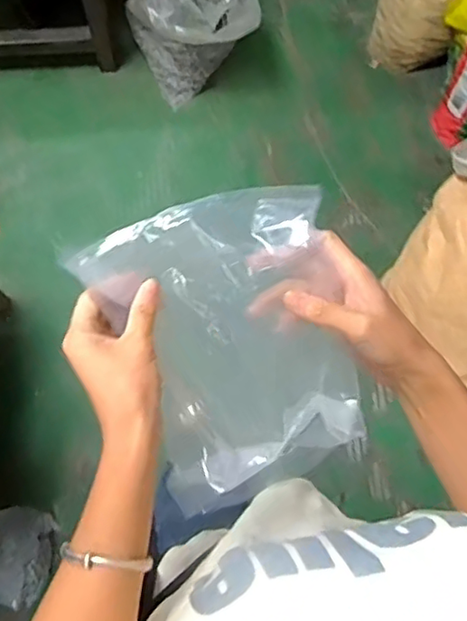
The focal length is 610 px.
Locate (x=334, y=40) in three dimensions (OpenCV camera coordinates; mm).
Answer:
(265, -709, 1578)

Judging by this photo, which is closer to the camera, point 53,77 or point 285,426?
point 285,426

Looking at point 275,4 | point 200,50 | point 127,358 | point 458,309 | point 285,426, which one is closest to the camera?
point 127,358

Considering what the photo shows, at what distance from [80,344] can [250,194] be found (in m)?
0.158

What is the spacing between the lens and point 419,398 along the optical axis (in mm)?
428

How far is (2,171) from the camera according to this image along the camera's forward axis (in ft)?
4.935

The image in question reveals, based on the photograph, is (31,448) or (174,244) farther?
(31,448)

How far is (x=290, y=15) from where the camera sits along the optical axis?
5.398 ft

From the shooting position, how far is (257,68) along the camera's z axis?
1675mm

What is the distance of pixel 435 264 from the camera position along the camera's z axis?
122.0 centimetres

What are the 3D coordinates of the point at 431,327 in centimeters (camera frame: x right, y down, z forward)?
(40.1, 3.3, 124.9)

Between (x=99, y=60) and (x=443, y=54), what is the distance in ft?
2.894

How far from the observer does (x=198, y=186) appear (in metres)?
1.542

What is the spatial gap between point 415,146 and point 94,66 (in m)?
0.867

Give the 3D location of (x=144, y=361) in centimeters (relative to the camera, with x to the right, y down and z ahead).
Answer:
(-6.1, 3.5, 41.5)

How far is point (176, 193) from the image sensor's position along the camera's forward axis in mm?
1544

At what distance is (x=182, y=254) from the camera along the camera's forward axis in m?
0.425

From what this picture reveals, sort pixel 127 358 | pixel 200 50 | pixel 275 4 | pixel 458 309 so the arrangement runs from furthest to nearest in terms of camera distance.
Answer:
1. pixel 275 4
2. pixel 200 50
3. pixel 458 309
4. pixel 127 358

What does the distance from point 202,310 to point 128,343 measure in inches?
2.56

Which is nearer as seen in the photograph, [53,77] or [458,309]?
[458,309]

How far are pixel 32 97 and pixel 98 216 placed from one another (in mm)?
361

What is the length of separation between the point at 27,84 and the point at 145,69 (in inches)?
12.30

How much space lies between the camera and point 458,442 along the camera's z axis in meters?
0.425
